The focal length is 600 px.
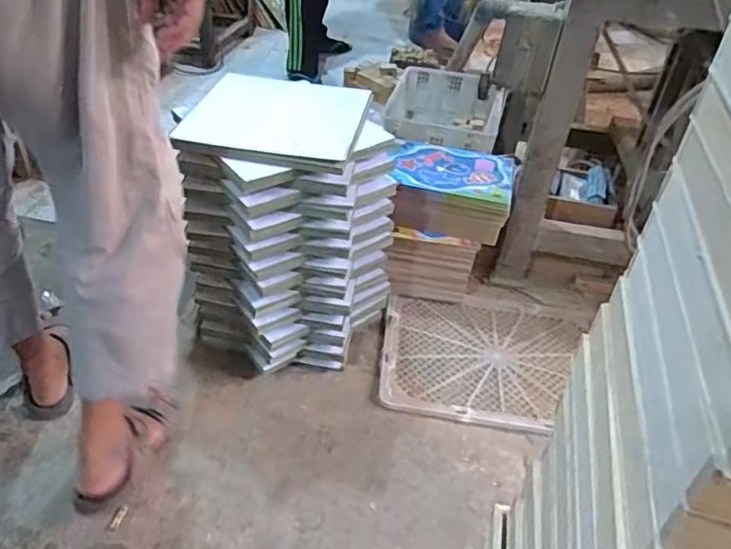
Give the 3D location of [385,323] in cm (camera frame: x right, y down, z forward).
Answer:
(4.2, 10.7, 138.0)

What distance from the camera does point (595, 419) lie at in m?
0.483

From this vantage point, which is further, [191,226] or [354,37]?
[354,37]

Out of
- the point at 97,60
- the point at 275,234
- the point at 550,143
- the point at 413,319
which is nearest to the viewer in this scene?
the point at 97,60

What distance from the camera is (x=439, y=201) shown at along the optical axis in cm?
131.4

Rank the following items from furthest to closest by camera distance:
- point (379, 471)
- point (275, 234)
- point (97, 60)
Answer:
point (379, 471), point (275, 234), point (97, 60)

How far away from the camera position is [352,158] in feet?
3.262

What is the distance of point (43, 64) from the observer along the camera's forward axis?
637 mm

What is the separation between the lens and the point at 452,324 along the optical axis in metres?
1.410

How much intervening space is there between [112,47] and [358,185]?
48.0 cm

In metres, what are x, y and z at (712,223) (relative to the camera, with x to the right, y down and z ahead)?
(0.198, -0.031, 0.369)

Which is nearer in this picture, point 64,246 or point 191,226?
point 64,246

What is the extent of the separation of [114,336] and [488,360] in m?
0.777

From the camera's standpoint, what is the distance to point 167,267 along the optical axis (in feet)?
2.936

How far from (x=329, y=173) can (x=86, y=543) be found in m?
0.702

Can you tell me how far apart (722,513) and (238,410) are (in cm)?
96.6

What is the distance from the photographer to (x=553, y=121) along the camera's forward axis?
4.046 feet

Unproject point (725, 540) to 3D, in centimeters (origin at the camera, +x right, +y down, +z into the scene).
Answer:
(17.2, 12.6, 32.5)

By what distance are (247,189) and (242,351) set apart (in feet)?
1.399

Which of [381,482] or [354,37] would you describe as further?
[354,37]

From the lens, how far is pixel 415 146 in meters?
1.469

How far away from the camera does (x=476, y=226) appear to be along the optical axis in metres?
1.331

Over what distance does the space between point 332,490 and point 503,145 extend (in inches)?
47.24
